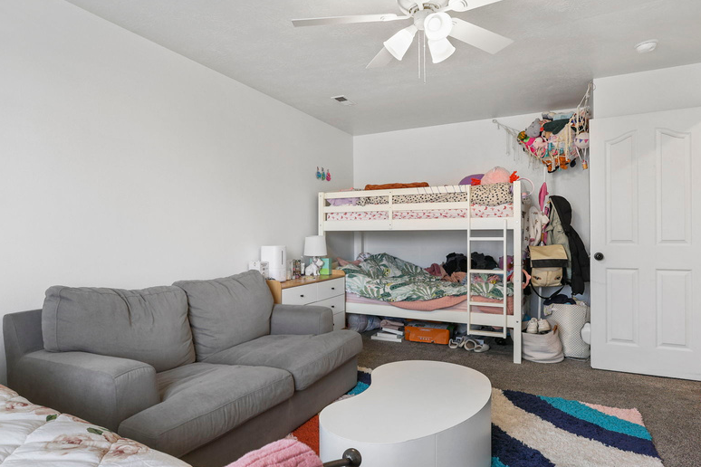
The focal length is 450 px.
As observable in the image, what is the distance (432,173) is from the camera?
5467 millimetres

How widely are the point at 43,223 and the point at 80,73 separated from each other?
34.4 inches

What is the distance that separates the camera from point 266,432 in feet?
7.37

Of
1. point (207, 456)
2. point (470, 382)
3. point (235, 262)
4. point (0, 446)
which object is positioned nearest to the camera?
point (0, 446)

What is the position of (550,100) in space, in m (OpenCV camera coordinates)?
(1.90, -1.28, 4.46)

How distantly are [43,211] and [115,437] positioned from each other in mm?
1545

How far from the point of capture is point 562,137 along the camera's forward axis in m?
4.30

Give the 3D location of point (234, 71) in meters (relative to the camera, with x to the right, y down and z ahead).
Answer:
(-0.92, -1.27, 3.44)

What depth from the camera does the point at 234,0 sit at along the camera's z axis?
2380mm

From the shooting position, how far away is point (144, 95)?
9.21 ft

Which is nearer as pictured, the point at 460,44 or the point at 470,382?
the point at 470,382

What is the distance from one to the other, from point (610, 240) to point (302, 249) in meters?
2.74

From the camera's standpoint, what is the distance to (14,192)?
209 cm

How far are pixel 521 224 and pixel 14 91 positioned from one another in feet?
12.7

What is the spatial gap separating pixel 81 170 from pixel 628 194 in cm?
390

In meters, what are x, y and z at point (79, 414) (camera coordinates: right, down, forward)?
(-1.11, 0.74, 1.73)

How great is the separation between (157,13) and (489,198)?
300 cm

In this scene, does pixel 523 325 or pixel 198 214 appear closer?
pixel 198 214

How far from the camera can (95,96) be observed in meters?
2.50

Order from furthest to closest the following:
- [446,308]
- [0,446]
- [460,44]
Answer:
[446,308] > [460,44] > [0,446]

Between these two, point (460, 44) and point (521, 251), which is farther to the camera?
point (521, 251)

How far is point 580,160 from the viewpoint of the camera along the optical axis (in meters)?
4.65

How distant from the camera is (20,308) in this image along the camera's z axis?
211 cm
